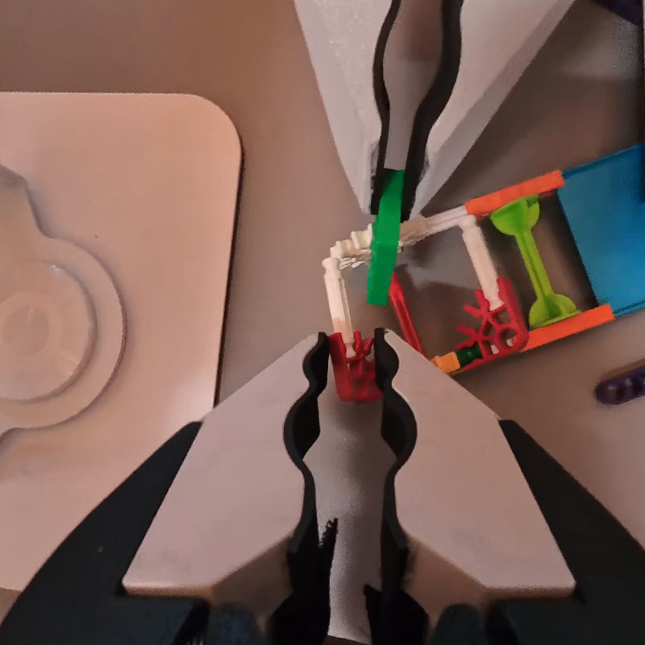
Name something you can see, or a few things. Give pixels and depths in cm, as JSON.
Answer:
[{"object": "white base plate", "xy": [57, 334], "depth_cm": 19.8}, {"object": "blue panel", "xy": [625, 233], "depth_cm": 16.6}, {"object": "red corner connector", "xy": [356, 370], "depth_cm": 14.0}]

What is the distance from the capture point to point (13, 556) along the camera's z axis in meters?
0.190

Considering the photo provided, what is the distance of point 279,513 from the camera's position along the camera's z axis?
70 millimetres

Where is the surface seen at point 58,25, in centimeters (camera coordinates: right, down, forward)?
(-12.4, -13.8, 24.1)

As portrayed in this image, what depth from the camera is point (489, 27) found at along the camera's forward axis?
0.312ft

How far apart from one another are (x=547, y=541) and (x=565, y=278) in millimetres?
137

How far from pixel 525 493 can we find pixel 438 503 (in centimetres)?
1.6

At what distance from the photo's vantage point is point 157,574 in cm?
6.2

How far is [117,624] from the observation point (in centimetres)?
5.5

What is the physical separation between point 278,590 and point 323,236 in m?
0.151

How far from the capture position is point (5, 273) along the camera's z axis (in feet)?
0.681

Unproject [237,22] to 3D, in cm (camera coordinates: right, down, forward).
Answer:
(-3.7, -13.3, 22.3)

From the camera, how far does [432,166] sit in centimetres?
11.4

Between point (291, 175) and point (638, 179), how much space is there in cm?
13.9

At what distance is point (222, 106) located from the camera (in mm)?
216
